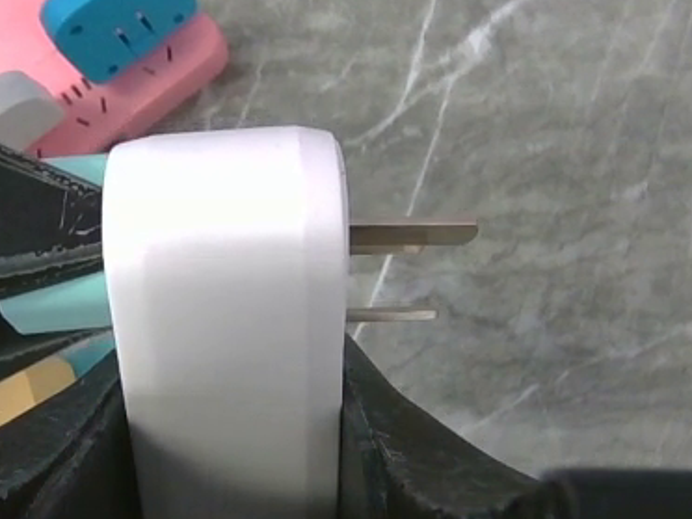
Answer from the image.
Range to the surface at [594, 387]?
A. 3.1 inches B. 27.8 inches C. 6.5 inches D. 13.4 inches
D
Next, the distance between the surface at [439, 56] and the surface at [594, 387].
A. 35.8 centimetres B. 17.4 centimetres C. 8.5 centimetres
B
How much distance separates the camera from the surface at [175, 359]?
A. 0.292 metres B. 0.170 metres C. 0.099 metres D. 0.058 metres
C
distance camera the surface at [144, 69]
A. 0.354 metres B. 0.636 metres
A
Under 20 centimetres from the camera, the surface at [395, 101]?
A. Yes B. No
B
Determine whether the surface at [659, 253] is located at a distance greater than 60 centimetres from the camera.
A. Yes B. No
B
